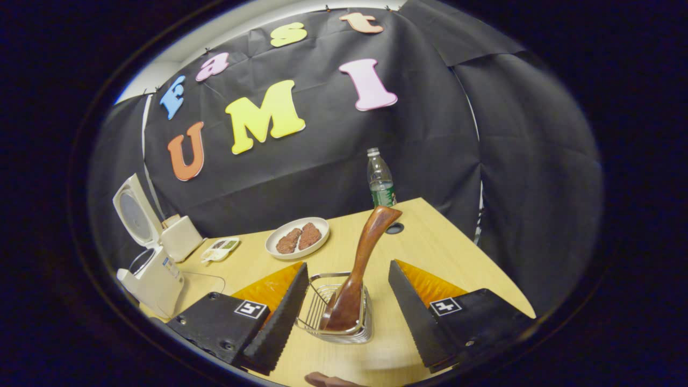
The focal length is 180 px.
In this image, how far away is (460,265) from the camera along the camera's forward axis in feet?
0.762

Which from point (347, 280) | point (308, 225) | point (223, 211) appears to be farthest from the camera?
point (223, 211)

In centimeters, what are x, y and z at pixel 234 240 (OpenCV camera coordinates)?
(-43.4, 19.3, 54.7)

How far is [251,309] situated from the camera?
6.0cm

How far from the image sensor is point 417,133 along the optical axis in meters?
0.597

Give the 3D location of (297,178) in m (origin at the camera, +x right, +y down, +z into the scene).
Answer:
(-0.193, -0.085, 0.667)

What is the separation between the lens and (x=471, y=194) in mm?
662

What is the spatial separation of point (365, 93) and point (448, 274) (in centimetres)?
69.3

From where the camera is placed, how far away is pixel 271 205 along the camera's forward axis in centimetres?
70.4

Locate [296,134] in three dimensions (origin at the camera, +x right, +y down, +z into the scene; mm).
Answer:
(-191, -277, 616)

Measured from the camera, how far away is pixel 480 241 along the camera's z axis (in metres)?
0.717

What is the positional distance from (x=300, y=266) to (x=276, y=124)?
26.35 inches

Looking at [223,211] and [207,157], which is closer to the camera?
[207,157]

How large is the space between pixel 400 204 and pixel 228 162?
75.3 cm

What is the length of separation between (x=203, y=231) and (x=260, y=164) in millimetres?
543

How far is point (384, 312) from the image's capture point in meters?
0.198

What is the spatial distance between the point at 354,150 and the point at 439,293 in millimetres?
613

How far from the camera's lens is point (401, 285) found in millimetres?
109

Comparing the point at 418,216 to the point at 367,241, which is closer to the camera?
the point at 367,241

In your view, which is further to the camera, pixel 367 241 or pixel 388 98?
pixel 388 98

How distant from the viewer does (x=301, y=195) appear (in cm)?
68.9

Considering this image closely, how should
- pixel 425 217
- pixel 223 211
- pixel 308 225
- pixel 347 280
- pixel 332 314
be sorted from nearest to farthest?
pixel 332 314 < pixel 347 280 < pixel 425 217 < pixel 308 225 < pixel 223 211

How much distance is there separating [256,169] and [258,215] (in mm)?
241
